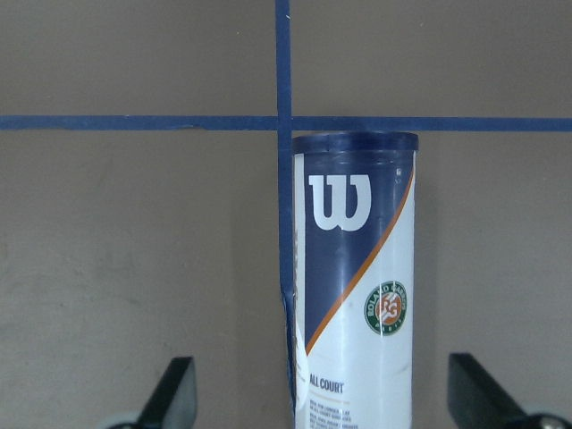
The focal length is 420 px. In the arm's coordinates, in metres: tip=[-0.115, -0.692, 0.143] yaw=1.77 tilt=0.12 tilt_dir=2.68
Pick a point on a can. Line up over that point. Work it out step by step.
Can: at (354, 178)
Going straight down, the gripper lands at: (296, 308)
Gap right in the image ~ 0.030 m
Gap up in the image ~ 0.076 m
Image right, in the arm's axes = (cos(yaw), sin(yaw)) = (cos(1.77), sin(1.77)) = (-0.198, 0.980)
Image up, in the arm's axes = (-sin(yaw), cos(yaw)) = (-0.980, -0.198)
Move = gap right * image right + gap up * image up = 0.030 * (-0.198, 0.980) + 0.076 * (-0.980, -0.198) = (-0.080, 0.014) m
Target = tip + move = (-0.115, -0.692) + (-0.080, 0.014) = (-0.195, -0.678) m
Distance to move = sqrt((-0.080)**2 + 0.014**2) = 0.081 m
Lined up before moving (within 0.02 m)? 0.081 >= 0.02, so no
